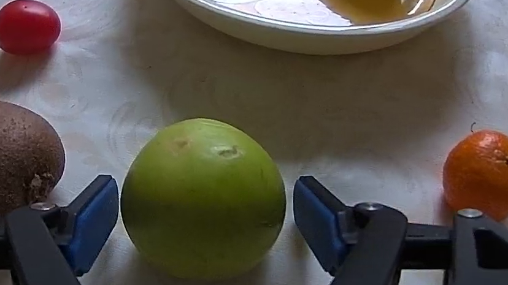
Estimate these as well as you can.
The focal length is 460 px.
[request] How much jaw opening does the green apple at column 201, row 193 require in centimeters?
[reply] 4.4
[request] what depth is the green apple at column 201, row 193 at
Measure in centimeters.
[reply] 11.0
